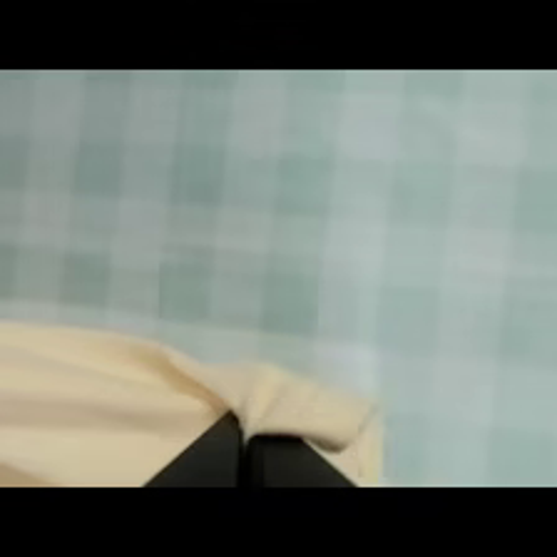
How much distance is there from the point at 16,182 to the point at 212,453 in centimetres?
37.6

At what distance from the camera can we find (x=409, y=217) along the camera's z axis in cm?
39.3

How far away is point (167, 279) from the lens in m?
0.426

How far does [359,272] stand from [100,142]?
221 millimetres

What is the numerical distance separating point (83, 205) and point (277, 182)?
152 millimetres

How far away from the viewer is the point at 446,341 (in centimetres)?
38.4

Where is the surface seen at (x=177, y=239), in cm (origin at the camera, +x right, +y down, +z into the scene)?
(-4.8, -5.2, 42.5)

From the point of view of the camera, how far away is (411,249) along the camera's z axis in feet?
1.285

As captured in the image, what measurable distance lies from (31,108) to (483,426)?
0.411m

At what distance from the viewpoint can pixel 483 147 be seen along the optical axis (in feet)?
1.267

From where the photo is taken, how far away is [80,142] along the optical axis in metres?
0.445

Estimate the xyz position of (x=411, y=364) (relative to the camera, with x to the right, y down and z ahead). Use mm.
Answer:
(115, 37, 387)

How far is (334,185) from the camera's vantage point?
0.404 meters

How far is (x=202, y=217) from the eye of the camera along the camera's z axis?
0.422 m

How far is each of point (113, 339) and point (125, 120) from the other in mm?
168

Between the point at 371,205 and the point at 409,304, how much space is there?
0.243ft

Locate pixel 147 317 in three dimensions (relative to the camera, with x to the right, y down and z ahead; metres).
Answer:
(-0.070, 0.005, 0.428)

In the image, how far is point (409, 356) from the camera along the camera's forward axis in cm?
38.8
